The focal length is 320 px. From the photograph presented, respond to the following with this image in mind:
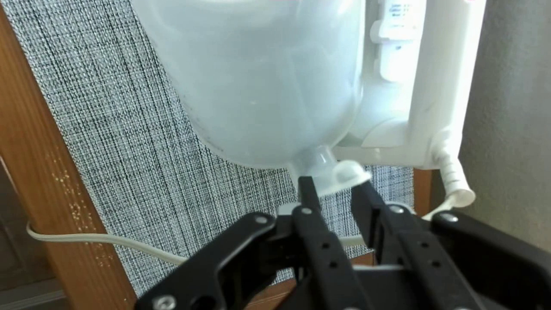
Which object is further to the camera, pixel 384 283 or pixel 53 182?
pixel 53 182

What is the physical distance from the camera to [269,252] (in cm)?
11.9

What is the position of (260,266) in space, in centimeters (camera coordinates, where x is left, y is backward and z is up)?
(0.7, -12.0, -4.2)

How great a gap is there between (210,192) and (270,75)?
0.618ft

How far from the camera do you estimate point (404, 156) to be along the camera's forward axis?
0.230 meters

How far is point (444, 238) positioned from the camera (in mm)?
117

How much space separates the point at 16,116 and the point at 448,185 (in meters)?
0.312

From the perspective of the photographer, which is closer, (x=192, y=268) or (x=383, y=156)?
(x=192, y=268)

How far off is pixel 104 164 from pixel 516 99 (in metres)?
0.444

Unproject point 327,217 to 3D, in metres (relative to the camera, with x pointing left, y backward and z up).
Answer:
(-0.056, -0.357, -0.068)

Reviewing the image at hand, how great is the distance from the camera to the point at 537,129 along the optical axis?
35.4 cm

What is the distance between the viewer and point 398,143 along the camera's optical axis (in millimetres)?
234

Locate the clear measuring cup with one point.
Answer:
[258, 86]

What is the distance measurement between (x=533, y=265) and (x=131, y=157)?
278mm

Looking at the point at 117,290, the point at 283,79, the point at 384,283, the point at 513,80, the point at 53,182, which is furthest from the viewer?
the point at 513,80

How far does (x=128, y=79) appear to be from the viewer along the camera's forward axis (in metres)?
0.258

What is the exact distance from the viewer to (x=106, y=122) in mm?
264

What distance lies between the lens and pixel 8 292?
3.041ft
